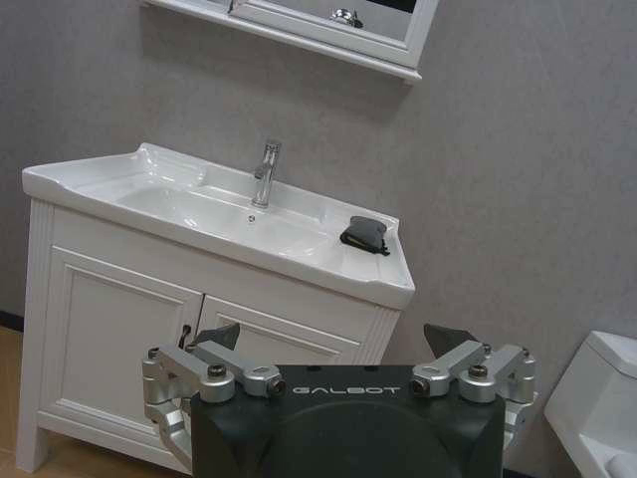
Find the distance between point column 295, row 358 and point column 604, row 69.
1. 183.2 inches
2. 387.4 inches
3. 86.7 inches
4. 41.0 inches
4.
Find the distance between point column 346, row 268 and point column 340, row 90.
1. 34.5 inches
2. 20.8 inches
2.
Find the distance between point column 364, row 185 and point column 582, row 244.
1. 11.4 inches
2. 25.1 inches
2.
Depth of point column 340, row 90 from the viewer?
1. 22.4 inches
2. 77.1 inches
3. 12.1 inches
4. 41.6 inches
4.
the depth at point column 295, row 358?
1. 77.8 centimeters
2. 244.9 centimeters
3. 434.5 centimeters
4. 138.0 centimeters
1.
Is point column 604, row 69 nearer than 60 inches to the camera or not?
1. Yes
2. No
1.
